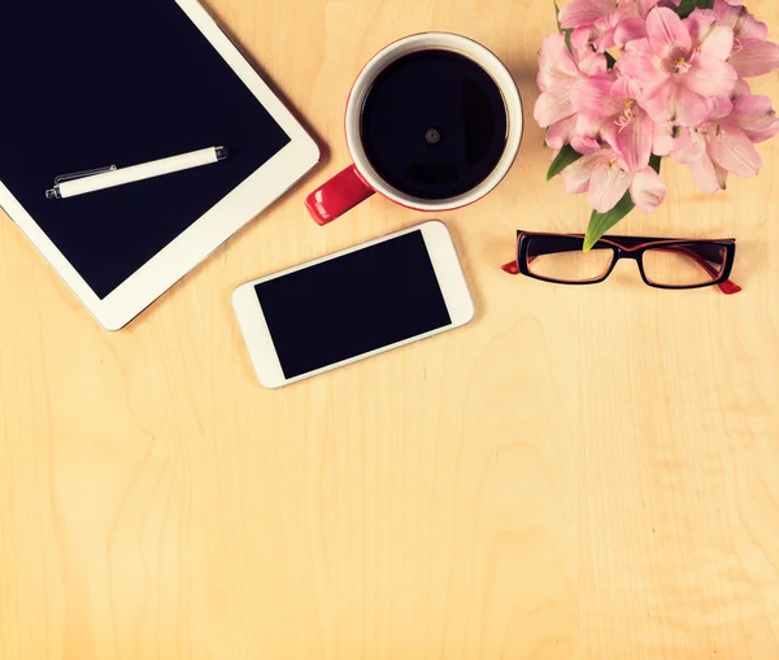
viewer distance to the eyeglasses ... 54.1 cm
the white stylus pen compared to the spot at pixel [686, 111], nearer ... the spot at pixel [686, 111]
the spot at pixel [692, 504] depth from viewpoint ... 55.0 cm
